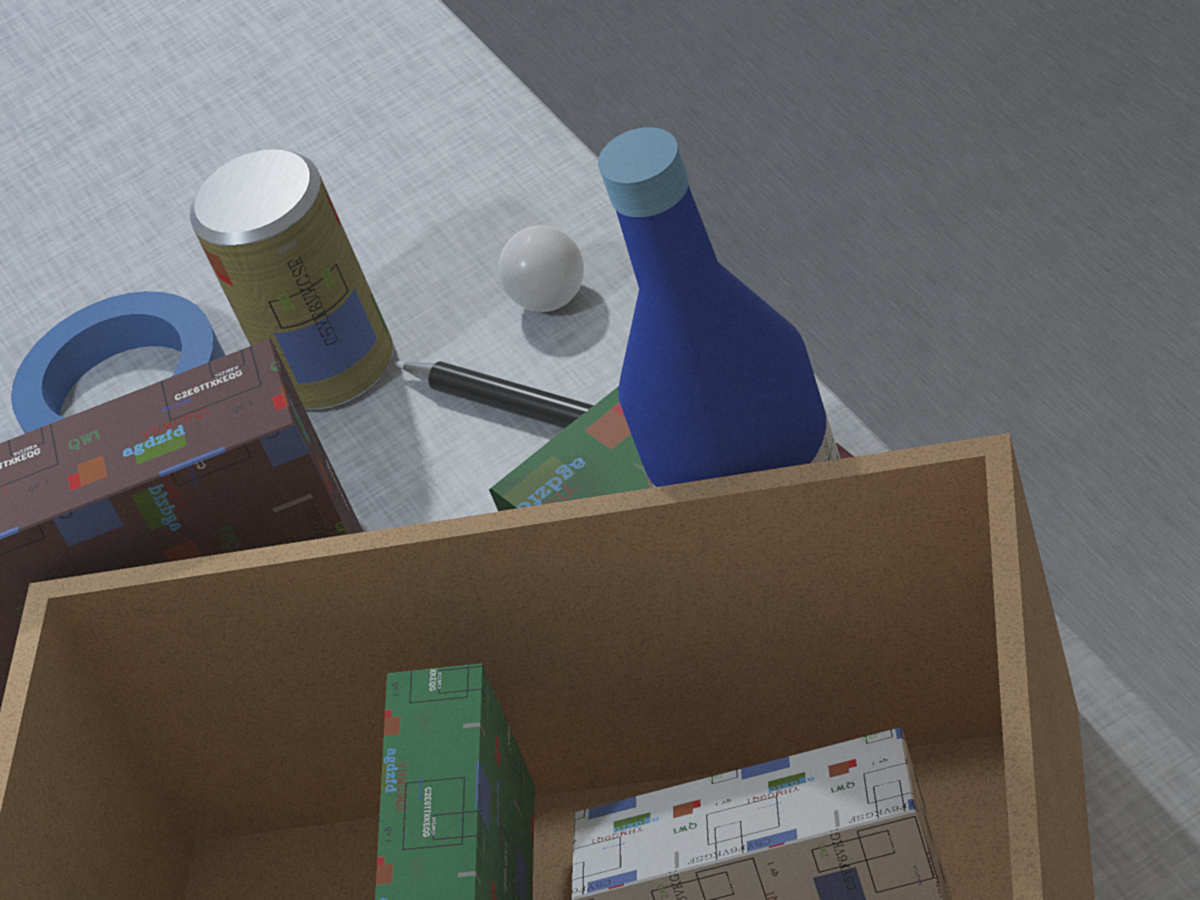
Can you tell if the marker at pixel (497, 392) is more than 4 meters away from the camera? no
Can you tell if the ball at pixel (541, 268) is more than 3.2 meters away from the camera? no
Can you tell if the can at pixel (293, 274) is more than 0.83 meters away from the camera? yes
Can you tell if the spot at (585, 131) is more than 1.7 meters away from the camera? yes
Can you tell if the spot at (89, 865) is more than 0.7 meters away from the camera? yes
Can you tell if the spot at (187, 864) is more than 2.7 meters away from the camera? no
